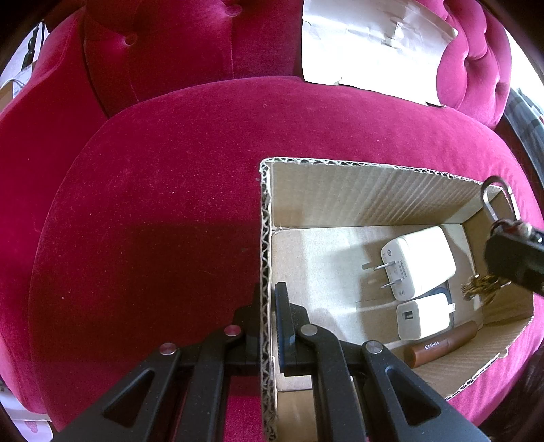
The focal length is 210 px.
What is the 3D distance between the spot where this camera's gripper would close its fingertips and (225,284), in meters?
0.065

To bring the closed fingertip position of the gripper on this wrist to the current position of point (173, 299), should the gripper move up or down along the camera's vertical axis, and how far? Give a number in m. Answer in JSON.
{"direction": "down", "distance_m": 0.027}

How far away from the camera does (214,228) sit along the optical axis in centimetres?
20.5

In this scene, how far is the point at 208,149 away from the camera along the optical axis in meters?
0.250

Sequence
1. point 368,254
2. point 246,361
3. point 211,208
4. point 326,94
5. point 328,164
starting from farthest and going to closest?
point 326,94, point 211,208, point 368,254, point 328,164, point 246,361

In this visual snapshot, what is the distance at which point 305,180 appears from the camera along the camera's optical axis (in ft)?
0.451

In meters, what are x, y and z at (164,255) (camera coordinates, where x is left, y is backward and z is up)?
(0.105, -0.196, -0.022)

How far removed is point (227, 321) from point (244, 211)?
108 mm

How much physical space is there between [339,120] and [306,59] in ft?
0.579

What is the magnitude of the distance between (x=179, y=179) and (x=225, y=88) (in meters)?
0.219

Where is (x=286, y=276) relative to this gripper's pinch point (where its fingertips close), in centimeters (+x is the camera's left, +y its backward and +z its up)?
(-1.5, -3.5, 0.0)

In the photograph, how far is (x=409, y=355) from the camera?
0.403 feet

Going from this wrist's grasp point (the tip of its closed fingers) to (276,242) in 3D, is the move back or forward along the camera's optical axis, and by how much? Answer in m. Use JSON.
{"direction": "forward", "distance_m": 0.051}

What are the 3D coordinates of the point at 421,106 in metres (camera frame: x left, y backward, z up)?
(-0.357, -0.320, 0.295)

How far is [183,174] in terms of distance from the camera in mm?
236

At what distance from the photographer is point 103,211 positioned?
0.735 ft

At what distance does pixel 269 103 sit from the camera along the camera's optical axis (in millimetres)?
280

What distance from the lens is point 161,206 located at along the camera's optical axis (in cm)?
22.0

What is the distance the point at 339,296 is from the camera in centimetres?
15.4

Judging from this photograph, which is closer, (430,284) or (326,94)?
(430,284)

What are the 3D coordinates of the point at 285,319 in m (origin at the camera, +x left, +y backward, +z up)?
(-0.007, -0.083, -0.036)

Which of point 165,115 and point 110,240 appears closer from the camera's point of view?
point 110,240

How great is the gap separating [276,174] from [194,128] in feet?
0.702

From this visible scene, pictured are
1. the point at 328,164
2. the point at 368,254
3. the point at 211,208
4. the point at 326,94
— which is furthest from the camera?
the point at 326,94

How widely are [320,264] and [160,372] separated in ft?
0.472

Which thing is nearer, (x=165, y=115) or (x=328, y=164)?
(x=328, y=164)

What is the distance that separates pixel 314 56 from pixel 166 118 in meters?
0.303
